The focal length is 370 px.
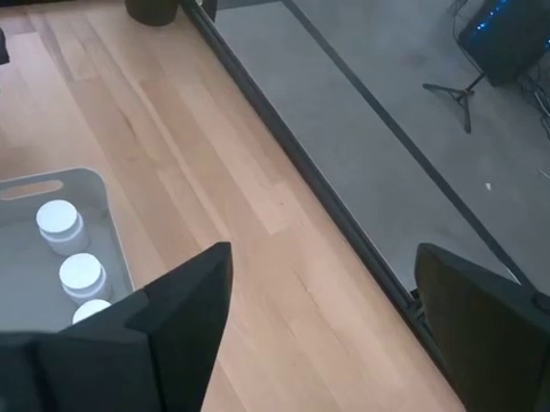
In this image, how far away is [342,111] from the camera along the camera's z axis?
1.949 metres

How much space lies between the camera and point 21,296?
1.332ft

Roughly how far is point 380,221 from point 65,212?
147.6cm

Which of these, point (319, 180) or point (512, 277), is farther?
point (512, 277)

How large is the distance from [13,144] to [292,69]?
5.600ft

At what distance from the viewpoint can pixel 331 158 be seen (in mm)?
1775

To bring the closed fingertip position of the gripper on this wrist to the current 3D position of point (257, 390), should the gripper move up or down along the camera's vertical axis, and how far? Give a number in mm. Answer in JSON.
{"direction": "down", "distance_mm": 196}

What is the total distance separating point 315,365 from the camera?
46.0 centimetres

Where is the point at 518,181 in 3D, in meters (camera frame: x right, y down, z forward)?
(1.432, -0.145, 2.112)

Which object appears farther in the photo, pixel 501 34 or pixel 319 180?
pixel 501 34

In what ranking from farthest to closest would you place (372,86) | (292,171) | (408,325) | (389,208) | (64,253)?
1. (372,86)
2. (389,208)
3. (292,171)
4. (408,325)
5. (64,253)

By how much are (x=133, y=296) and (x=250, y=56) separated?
2.042m

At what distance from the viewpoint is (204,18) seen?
2.190ft

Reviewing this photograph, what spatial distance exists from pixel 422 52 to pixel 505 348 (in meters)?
2.776

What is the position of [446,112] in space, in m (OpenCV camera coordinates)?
(1.046, -0.570, 2.213)

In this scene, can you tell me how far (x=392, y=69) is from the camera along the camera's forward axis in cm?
226.2

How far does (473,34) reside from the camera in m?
2.539

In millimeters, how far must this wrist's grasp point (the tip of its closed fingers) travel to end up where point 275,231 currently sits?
422

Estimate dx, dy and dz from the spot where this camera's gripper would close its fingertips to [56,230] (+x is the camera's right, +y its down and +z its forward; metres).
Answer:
(-0.234, 0.007, 0.271)

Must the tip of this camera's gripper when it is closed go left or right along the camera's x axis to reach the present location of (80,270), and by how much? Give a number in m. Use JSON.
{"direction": "left", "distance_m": 0.206}

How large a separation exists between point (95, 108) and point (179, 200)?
0.187m

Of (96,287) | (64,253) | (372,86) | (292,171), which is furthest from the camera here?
(372,86)

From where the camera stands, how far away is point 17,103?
508mm

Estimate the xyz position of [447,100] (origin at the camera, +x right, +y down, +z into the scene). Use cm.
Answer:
(108.2, -66.4, 227.2)

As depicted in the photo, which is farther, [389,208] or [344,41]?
[344,41]

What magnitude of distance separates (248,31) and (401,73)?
97.1 centimetres

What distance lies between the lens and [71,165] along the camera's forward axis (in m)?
0.491
